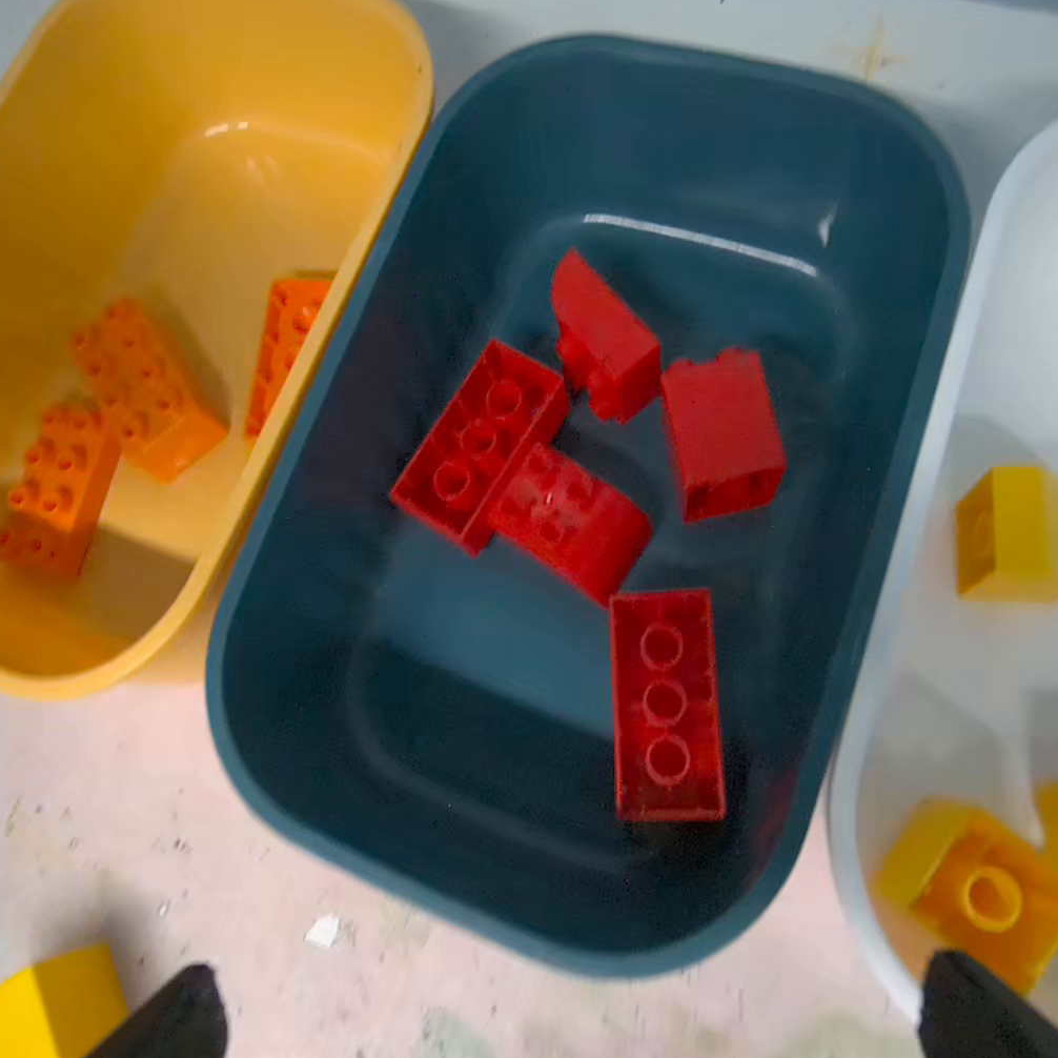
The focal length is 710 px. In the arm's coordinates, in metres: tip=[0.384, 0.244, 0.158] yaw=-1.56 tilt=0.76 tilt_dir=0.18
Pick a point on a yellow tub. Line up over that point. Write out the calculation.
Yellow tub: pixel (185, 154)
Spot straight below the gripper: (619, 883)
Offset right in the picture ≈ -0.183 m
Offset up in the picture ≈ 0.279 m
Picture right, in the arm's axes = (cos(yaw), sin(yaw)) = (cos(-1.56), sin(-1.56)) = (0.011, -1.000)
Picture up, in the arm's axes = (-sin(yaw), cos(yaw)) = (1.000, 0.011)
Move = offset right × picture right + offset up × picture up = -0.183 × (0.011, -1.000) + 0.279 × (1.000, 0.011) = (0.277, 0.186) m
New position = tip + move = (0.384, 0.244) + (0.277, 0.186) = (0.661, 0.430) m
Distance to move = √(0.277² + 0.186²) = 0.334 m
Already lined up (within 0.02 m)? 0.334 ≥ 0.02, so no
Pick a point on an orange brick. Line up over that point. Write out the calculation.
Orange brick: pixel (164, 425)
Spot straight below the gripper: (619, 883)
Offset right in the picture ≈ -0.166 m
Offset up in the picture ≈ 0.150 m
Picture right, in the arm's axes = (cos(yaw), sin(yaw)) = (cos(-1.56), sin(-1.56)) = (0.011, -1.000)
Picture up, in the arm's axes = (-sin(yaw), cos(yaw)) = (1.000, 0.011)
Move = offset right × picture right + offset up × picture up = -0.166 × (0.011, -1.000) + 0.150 × (1.000, 0.011) = (0.148, 0.168) m
New position = tip + move = (0.384, 0.244) + (0.148, 0.168) = (0.532, 0.412) m
Distance to move = √(0.148² + 0.168²) = 0.224 m
Already lined up (within 0.02 m)? 0.224 ≥ 0.02, so no
